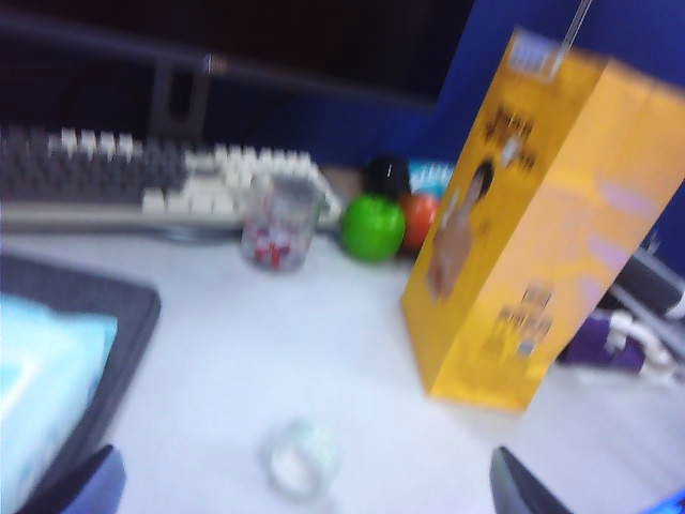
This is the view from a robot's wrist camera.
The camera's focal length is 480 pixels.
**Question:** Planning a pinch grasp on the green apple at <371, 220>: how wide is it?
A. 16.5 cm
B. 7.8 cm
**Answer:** B.

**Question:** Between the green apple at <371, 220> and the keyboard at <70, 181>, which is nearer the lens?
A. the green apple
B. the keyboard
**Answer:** B.

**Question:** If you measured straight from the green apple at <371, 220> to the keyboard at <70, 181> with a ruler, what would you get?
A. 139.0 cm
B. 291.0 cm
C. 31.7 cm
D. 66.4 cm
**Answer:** C.

